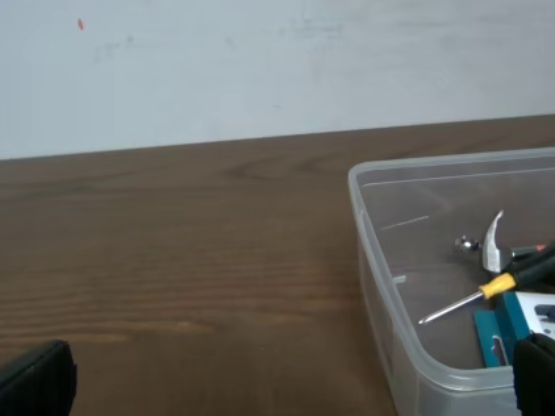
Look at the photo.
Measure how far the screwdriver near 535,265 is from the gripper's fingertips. 28 centimeters
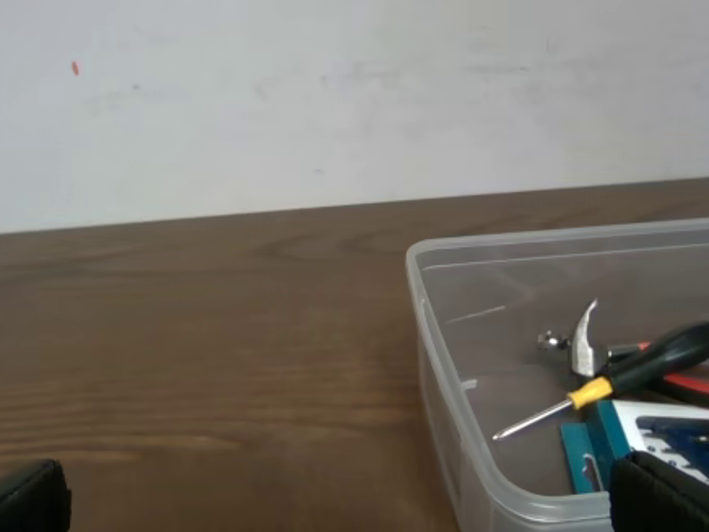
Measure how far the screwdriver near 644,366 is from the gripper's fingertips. 28 centimeters
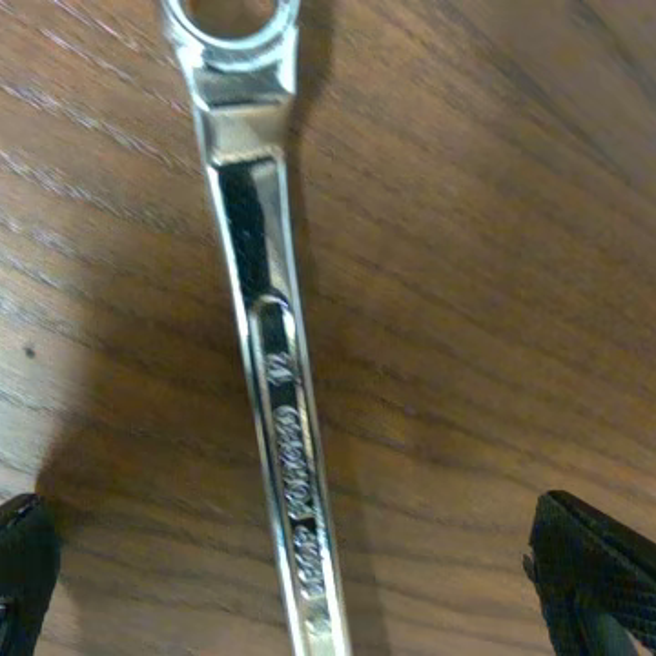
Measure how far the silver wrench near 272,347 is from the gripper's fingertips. 3 centimeters
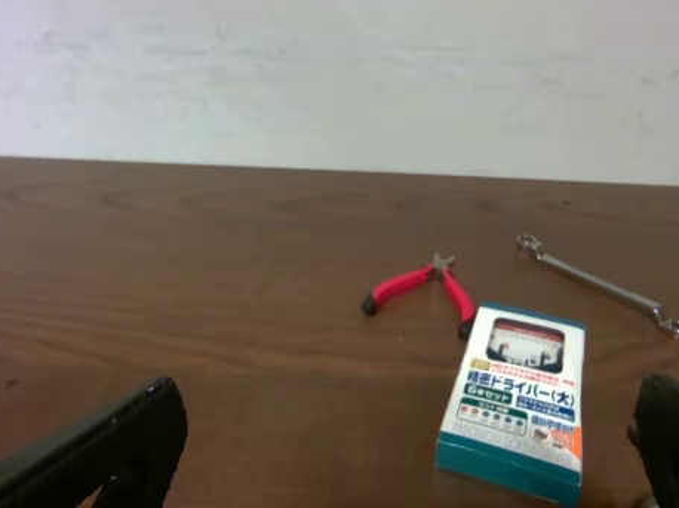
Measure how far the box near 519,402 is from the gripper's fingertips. 21 centimeters
